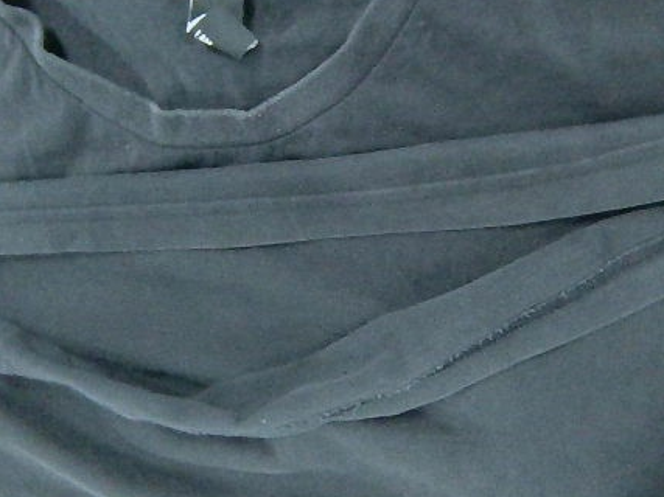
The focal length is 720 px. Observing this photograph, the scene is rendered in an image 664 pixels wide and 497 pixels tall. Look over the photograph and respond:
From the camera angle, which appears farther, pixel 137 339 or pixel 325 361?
pixel 137 339

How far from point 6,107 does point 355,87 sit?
160 mm

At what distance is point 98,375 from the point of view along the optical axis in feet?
1.127

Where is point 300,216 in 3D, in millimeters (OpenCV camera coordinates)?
(-13, -13, 300)

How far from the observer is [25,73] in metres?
0.321

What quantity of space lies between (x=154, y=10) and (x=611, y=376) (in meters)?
0.236

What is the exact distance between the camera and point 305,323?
31.4cm

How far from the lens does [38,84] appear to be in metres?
0.320

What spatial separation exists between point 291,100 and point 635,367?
173 mm

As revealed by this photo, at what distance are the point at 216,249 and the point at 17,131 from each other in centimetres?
10.5

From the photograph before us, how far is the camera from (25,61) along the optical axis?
1.048 feet

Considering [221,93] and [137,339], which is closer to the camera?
[221,93]

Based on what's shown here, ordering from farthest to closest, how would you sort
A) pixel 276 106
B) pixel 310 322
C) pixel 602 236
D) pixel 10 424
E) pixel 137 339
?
pixel 10 424 → pixel 137 339 → pixel 310 322 → pixel 276 106 → pixel 602 236

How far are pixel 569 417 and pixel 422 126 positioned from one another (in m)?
0.133

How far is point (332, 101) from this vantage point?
0.285 m

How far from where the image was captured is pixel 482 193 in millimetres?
277

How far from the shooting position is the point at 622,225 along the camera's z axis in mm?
266

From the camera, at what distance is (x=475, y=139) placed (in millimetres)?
273

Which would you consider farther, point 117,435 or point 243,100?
point 117,435

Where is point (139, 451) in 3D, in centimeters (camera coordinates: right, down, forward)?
(-9.3, 9.8, 35.2)

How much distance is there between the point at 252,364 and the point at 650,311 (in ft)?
0.557

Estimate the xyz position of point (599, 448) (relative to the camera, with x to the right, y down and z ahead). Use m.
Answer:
(0.110, 0.082, 0.288)

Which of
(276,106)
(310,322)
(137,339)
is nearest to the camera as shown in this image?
(276,106)
